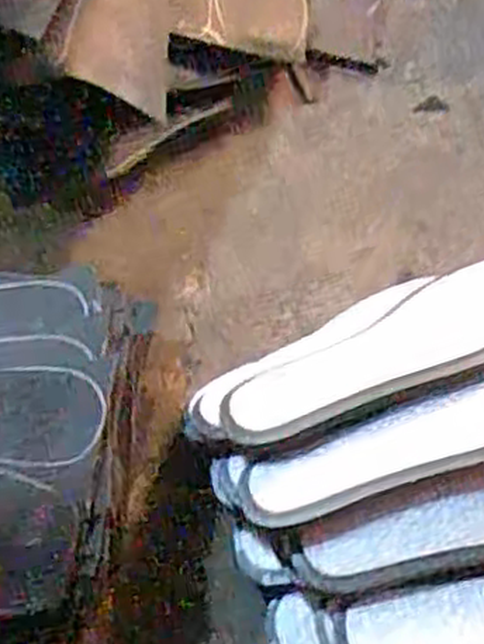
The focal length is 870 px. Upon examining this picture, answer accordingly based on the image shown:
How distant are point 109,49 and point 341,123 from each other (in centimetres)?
21.8

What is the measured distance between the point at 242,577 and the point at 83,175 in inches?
14.04

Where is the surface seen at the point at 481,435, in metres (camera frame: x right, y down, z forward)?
(0.142, 0.068, 0.517)

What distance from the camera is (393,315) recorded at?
587 millimetres

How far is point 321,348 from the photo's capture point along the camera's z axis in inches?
23.01

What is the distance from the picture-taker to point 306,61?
842 mm

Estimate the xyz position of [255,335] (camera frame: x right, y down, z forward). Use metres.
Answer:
(0.010, 0.012, 0.693)

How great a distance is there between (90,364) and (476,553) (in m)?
0.268

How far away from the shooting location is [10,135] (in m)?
0.689

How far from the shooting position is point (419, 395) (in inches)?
21.42

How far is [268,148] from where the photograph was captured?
2.580 ft

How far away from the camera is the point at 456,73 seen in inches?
33.90

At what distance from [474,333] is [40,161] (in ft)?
1.221

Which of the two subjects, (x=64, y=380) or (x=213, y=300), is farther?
(x=213, y=300)

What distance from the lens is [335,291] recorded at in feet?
2.388

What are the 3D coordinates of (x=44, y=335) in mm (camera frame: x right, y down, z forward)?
(-132, 10, 579)

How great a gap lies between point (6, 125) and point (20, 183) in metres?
0.050

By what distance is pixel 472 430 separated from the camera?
520 mm

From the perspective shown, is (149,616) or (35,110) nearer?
(149,616)

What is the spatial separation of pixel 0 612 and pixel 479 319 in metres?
0.362
